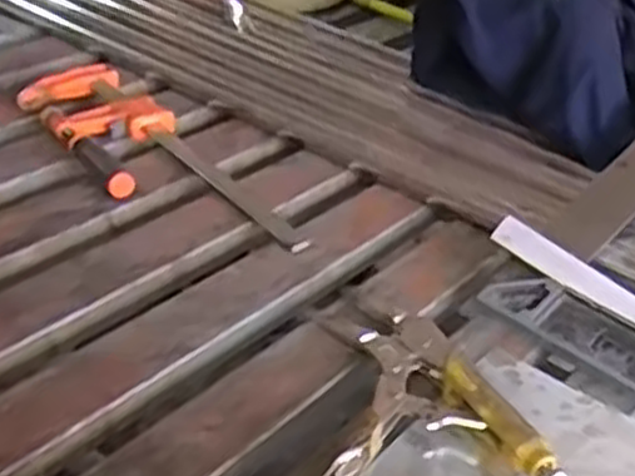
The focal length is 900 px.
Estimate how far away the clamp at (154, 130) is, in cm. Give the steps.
Opposite edges: (56, 73), (293, 253)
Real size ≈ 22.4 cm
Apparent size = √((293 − 56)² + (253 − 73)²) = 298 px
Depth = focal length × real size ÷ apparent size = 900 × 22.4 ÷ 298 = 67.7 cm
